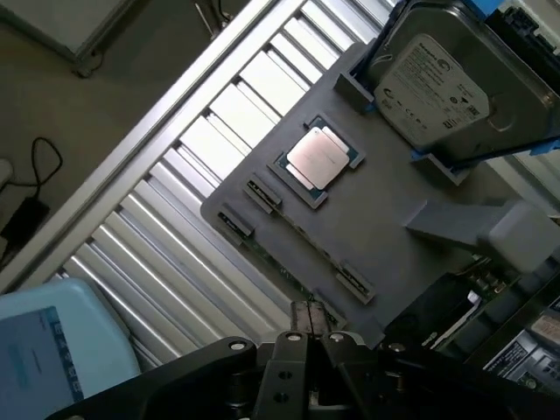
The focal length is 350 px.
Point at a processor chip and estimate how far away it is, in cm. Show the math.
Pixel: (318, 157)
Edge pixels: (298, 178), (338, 138)
Size in the image = √((338 - 298)² + (178 - 138)²) = 57 px
Actual size ≈ 4.7 cm
Distance = focal length · actual size / size in the image = 350 · 4.7 / 57 = 28.9 cm
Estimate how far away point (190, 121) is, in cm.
31.3
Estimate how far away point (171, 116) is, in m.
0.322
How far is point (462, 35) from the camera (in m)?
0.162
